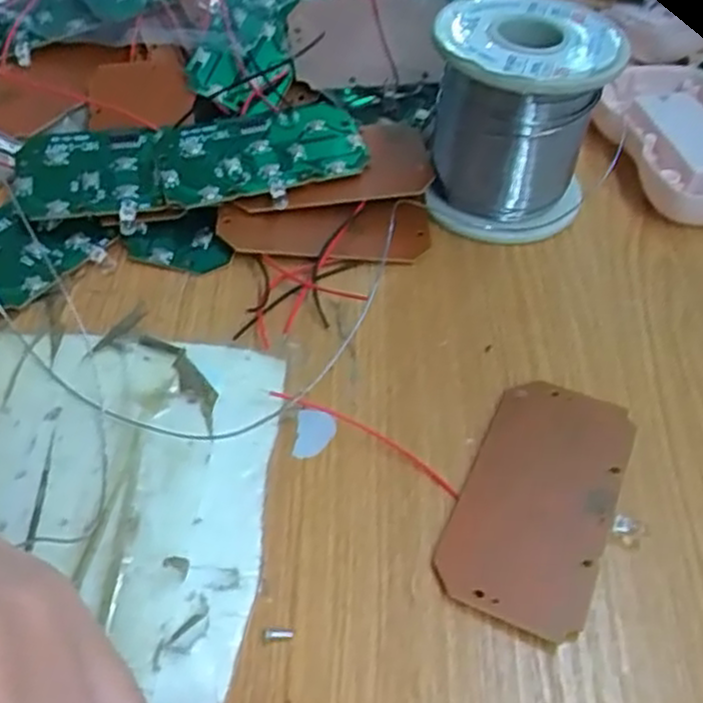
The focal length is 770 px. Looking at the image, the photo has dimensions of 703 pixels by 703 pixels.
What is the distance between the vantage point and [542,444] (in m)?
0.22

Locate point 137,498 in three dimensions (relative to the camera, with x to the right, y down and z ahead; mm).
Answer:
(-56, 38, 200)

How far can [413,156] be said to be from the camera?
289 mm

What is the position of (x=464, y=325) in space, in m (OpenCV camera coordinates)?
(0.037, -0.008, 0.251)

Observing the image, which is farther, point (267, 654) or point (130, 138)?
point (130, 138)

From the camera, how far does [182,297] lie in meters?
0.25

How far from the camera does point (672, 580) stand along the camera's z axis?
7.63 inches

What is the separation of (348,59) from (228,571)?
7.89 inches

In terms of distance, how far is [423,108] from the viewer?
308 millimetres

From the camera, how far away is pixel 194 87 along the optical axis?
0.29 metres

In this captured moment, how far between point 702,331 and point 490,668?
0.14 meters

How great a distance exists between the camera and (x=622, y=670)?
0.18m

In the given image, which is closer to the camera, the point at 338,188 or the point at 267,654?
the point at 267,654

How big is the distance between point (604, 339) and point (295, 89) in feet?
0.50

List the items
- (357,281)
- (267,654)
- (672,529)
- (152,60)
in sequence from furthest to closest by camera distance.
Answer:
(152,60), (357,281), (672,529), (267,654)

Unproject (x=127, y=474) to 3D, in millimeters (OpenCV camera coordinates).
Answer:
(-60, 33, 204)

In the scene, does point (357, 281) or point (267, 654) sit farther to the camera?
point (357, 281)

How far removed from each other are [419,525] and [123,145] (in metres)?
0.17

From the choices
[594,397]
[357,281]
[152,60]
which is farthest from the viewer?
[152,60]

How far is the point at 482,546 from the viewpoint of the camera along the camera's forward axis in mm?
195

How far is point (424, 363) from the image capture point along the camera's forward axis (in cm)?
24.2

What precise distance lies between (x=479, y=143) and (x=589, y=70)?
4.2cm

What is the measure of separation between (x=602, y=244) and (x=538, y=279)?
30 mm
